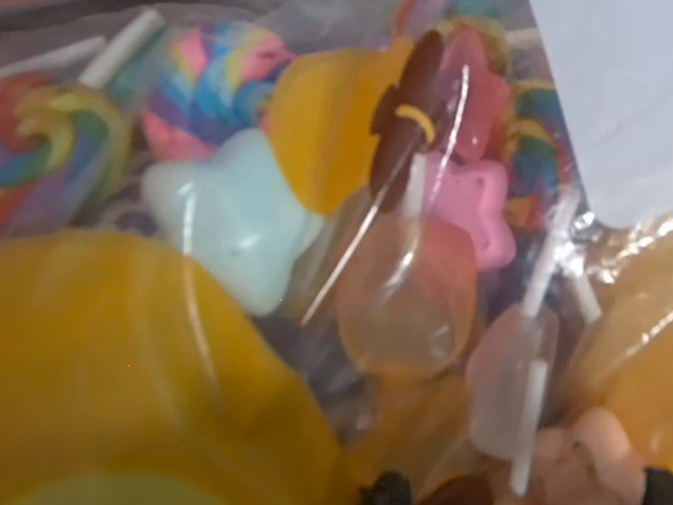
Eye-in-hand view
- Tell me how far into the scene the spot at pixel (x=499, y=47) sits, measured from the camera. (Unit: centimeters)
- 8.7 cm.
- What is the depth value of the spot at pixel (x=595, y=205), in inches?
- 3.4 in.
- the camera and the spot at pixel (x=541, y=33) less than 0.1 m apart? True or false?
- True.
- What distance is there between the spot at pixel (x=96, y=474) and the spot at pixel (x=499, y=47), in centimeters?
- 6.9 cm.
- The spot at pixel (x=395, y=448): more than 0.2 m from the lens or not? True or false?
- False.
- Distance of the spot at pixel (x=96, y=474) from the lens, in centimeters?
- 9.0 cm.
